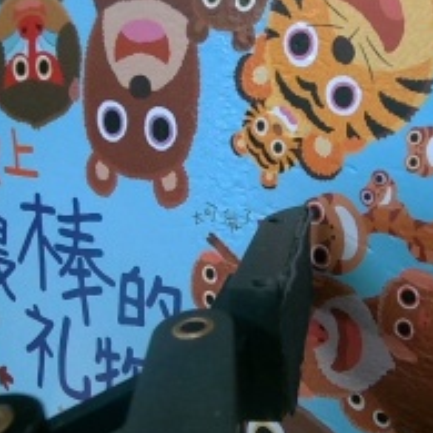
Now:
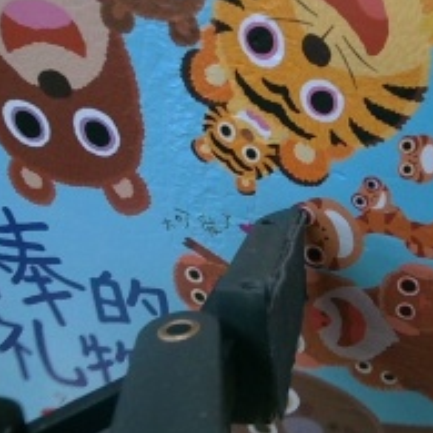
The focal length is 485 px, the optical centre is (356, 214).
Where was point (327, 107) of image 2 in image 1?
moved
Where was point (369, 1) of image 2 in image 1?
moved
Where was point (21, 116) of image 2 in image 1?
moved
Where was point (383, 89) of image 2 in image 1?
moved
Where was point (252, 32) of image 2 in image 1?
moved
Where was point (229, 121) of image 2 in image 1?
moved
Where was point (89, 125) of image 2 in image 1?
moved
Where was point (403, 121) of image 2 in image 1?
moved
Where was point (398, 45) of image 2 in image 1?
moved
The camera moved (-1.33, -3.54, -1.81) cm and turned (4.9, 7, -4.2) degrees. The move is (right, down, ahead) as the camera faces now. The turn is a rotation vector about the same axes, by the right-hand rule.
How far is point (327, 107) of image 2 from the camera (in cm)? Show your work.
In image 1: it moved, so can't triangulate
Depth ≈ 8.5 cm
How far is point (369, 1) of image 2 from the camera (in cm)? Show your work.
In image 1: it moved, so can't triangulate
Depth ≈ 7.6 cm
